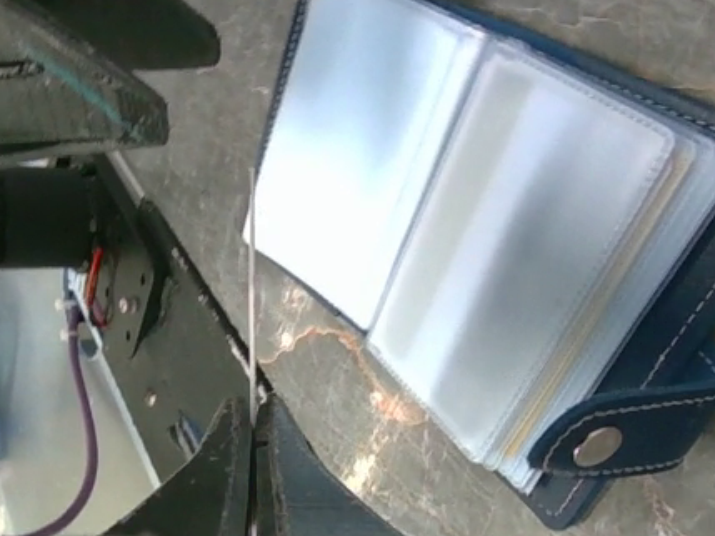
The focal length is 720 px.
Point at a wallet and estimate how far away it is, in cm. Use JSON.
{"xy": [524, 210], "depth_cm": 17.4}
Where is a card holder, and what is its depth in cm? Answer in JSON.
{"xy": [627, 431], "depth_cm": 13.3}
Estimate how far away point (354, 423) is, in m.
0.257
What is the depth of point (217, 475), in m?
0.101
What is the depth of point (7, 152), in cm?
19.2
